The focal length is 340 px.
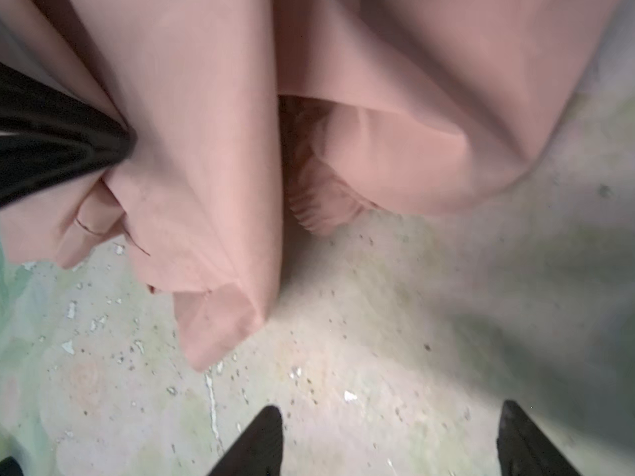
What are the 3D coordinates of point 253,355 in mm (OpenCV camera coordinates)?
(-31, 58, 192)

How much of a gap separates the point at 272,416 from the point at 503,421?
2.44 inches

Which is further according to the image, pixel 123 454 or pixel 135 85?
pixel 123 454

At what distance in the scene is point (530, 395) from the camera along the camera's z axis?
118mm

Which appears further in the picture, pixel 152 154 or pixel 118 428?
pixel 118 428

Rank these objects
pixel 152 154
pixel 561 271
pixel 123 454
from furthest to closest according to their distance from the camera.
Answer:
pixel 123 454 > pixel 152 154 > pixel 561 271

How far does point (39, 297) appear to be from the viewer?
309mm

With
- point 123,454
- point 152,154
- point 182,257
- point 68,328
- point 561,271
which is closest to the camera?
point 561,271

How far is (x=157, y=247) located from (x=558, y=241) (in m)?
0.172

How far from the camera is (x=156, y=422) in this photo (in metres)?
0.230

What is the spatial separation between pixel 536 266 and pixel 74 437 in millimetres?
314

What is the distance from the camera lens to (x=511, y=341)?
4.83 inches

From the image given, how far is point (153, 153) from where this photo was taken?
0.138 m

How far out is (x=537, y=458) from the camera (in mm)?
65

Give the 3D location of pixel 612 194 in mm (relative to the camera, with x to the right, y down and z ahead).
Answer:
(108, -15, 105)

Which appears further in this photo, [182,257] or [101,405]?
[101,405]

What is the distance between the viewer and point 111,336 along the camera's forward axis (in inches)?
10.20

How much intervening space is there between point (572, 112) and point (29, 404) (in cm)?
40.0

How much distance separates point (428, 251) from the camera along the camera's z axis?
0.142 meters

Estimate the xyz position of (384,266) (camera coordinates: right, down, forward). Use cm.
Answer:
(3.2, 1.2, 15.3)

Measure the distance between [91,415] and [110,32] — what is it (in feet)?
0.793

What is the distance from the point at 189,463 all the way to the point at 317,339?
10.9cm

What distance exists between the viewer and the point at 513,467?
0.248 feet
